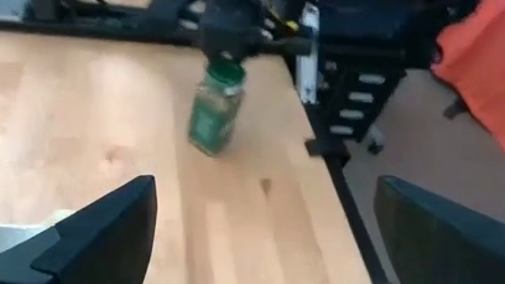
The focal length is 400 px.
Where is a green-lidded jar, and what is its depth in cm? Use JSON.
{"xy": [219, 89], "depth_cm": 43.7}
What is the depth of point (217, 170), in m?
0.460
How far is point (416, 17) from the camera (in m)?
0.679
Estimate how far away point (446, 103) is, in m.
2.188
